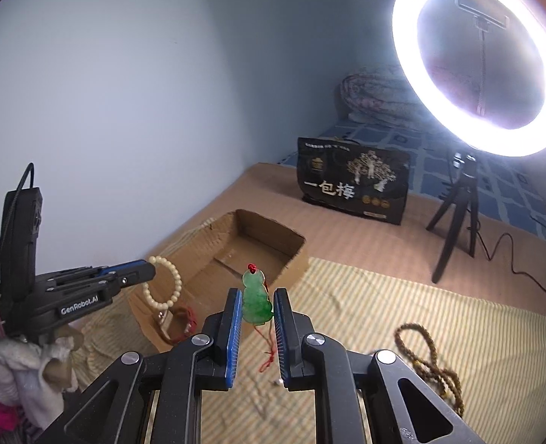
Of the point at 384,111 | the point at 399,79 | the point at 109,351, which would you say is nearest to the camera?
the point at 109,351

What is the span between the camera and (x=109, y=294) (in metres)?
0.139

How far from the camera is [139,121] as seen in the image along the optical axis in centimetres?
39.6

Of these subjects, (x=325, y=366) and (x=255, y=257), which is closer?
(x=325, y=366)

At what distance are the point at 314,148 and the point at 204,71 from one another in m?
0.335

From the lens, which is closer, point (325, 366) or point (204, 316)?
point (325, 366)

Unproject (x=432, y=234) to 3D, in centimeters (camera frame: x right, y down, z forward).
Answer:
(31.8, 2.0, 38.4)

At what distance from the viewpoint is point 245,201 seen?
1.881ft

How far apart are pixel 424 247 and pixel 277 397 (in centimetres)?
35.1

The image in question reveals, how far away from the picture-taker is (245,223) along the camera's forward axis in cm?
43.5

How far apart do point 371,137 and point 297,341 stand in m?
0.949

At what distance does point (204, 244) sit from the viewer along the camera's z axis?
403mm

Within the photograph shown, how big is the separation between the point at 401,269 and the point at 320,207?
228 millimetres

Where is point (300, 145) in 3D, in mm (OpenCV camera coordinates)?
(58, -160, 467)

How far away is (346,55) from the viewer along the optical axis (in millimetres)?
994

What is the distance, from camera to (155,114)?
16.47 inches

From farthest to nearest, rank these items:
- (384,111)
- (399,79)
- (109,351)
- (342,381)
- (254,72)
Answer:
(384,111), (399,79), (254,72), (109,351), (342,381)

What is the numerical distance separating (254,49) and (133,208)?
22.28 inches

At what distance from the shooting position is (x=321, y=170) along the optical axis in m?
0.464

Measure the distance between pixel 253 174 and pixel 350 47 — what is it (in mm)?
1075

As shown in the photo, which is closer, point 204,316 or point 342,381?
point 342,381

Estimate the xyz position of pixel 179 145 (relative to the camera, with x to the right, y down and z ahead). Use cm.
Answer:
(-21.5, -18.2, 49.2)

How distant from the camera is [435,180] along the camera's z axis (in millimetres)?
547
